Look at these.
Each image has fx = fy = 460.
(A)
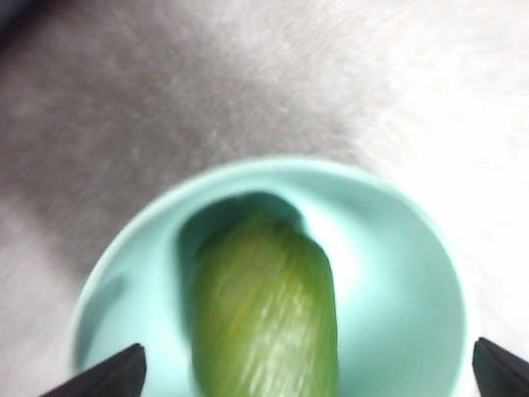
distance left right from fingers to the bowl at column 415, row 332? Right 1.5 inches
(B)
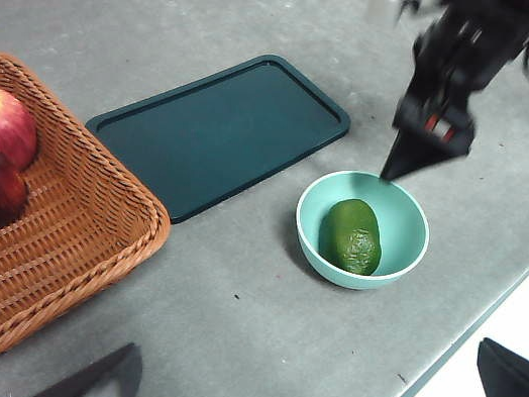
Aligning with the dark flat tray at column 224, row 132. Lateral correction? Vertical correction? Left 3.9 inches / up 0.2 inches
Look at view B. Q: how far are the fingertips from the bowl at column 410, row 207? ~13.2 inches
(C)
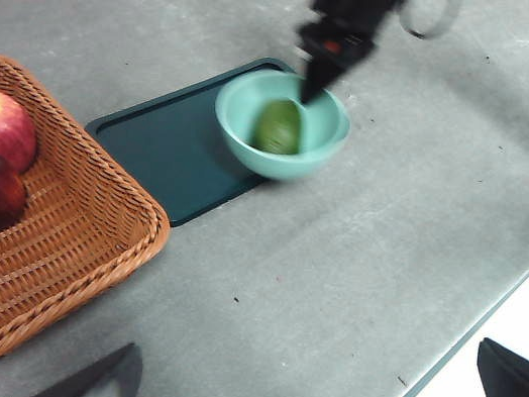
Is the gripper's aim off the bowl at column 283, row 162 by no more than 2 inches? Yes
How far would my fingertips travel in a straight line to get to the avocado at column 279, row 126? ~15.2 inches
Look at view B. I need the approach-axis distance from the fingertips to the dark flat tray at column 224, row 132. ~16.8 inches
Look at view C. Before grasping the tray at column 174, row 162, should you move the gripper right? No
